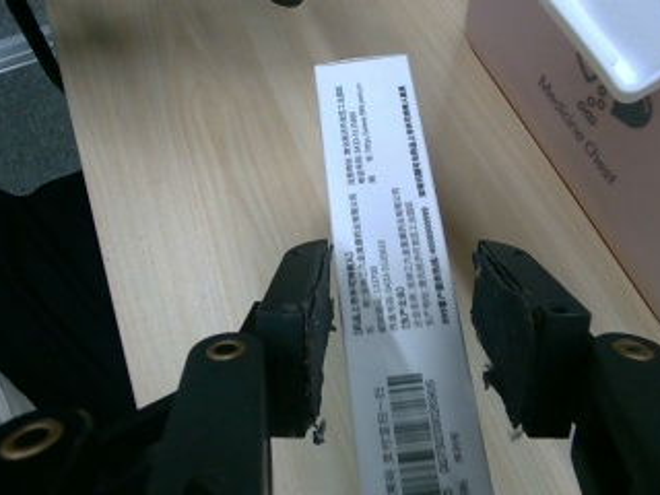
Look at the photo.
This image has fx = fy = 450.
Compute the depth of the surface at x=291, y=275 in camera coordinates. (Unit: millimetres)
Its depth is about 89 millimetres.
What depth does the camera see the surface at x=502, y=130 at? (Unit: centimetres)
Maybe 22.2 centimetres.
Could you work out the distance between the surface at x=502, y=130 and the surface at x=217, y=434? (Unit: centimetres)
Just about 21.2 centimetres.
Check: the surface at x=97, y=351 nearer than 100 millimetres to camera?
No.
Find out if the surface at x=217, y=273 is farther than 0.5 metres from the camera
No.
